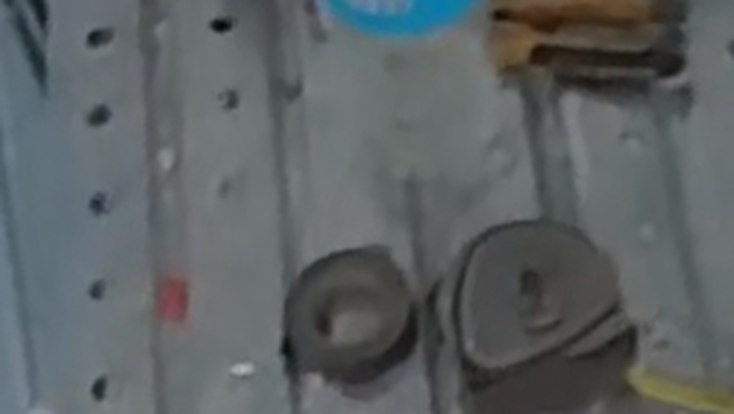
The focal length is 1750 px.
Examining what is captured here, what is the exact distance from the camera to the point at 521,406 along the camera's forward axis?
0.798 metres

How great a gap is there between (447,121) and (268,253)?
0.114 meters

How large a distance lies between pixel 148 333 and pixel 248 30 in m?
0.194

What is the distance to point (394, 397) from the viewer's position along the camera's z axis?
0.821m

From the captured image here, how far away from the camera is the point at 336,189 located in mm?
895

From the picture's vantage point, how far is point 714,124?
2.906 feet

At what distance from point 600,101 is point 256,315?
0.670ft

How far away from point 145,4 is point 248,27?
6.2cm

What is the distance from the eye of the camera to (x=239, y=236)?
2.932ft

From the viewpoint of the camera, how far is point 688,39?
2.962ft

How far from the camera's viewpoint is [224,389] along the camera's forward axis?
82.8 cm

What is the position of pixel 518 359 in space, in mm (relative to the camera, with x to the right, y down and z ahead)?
(68, 68, 780)

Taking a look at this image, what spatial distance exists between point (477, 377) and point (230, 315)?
146 millimetres

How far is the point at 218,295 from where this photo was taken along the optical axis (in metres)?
0.870

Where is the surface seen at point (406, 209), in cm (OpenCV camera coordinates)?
(2.0, 0.1, 87.0)

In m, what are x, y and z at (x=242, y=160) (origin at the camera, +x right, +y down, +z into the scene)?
(-0.064, -0.024, 0.910)

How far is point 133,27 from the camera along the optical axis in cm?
95.8
